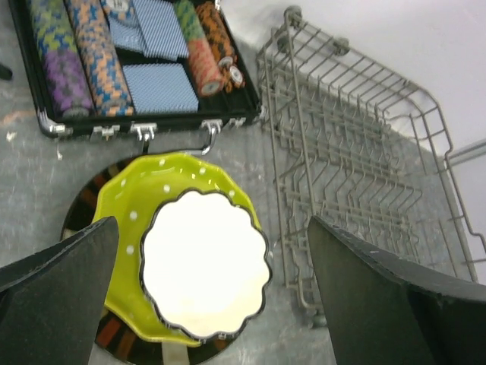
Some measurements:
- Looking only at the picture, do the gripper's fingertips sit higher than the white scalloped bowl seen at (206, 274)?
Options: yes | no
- yes
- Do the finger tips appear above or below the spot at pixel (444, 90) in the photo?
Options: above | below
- below
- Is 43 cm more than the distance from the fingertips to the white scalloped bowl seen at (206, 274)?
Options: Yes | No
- Yes
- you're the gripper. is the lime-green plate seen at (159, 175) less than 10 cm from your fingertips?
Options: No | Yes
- No
